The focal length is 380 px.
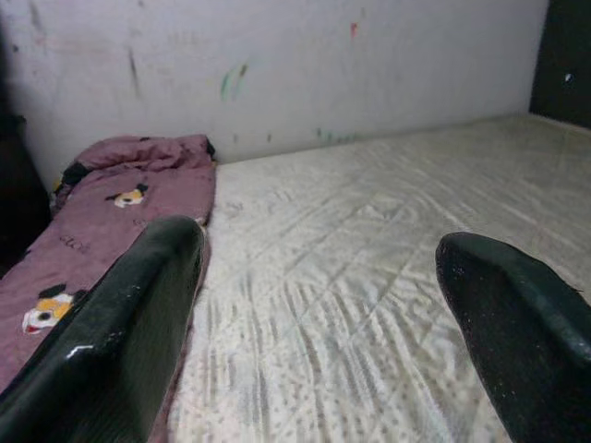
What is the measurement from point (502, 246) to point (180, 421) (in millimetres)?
514

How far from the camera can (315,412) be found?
1.561 ft

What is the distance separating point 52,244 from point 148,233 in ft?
3.231

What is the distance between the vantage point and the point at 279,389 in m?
0.512

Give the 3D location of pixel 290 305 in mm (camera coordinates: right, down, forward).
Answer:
(-12, 145, 655)

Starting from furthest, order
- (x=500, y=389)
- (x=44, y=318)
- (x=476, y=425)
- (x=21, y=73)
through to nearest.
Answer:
(x=21, y=73), (x=44, y=318), (x=476, y=425), (x=500, y=389)

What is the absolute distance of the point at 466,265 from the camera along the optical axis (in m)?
0.088

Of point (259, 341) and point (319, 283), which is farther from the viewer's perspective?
point (319, 283)

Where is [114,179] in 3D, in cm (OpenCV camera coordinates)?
(-57.6, -13.3, 118.7)

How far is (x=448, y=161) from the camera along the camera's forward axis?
114.3cm

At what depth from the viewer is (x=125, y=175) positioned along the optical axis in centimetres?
119.6

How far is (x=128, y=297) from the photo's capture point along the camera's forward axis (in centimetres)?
6.5

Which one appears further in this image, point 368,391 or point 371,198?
point 371,198

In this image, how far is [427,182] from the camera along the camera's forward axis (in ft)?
3.379

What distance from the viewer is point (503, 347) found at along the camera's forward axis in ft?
0.243

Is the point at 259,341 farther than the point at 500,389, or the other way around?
the point at 259,341

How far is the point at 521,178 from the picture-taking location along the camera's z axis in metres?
0.994

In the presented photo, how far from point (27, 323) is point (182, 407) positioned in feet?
1.237

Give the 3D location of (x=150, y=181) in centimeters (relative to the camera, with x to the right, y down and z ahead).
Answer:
(-45.2, -12.4, 116.3)

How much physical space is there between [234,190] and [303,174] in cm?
22.0

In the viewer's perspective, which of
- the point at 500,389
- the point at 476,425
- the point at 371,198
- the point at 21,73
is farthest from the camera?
the point at 21,73

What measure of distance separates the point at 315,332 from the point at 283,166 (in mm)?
761

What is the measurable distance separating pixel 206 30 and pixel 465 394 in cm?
119.3
